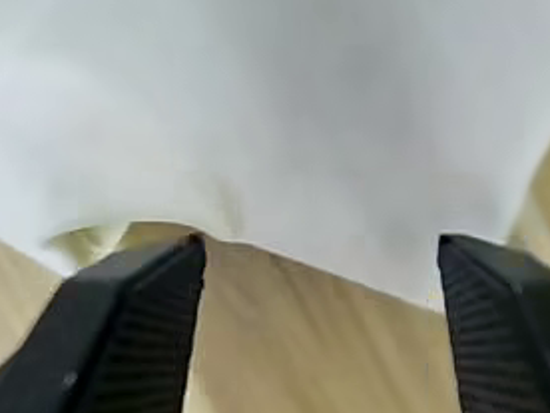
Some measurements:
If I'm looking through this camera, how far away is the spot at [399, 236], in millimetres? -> 108 mm.
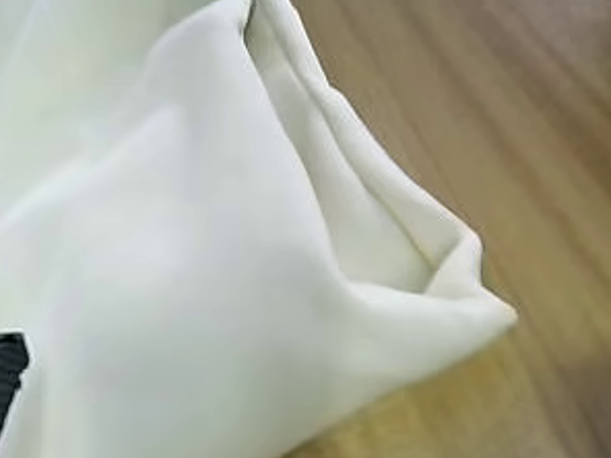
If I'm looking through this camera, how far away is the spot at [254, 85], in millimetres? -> 117 mm.
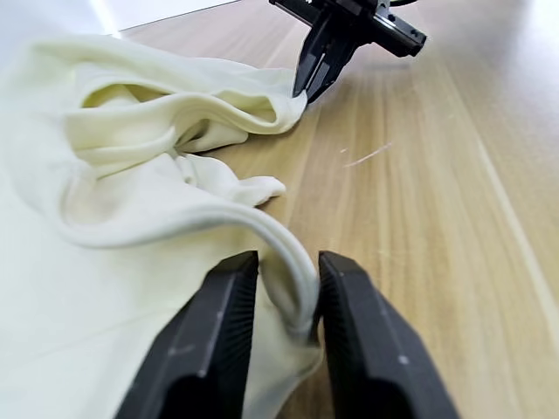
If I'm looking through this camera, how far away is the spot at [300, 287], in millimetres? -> 83 mm.
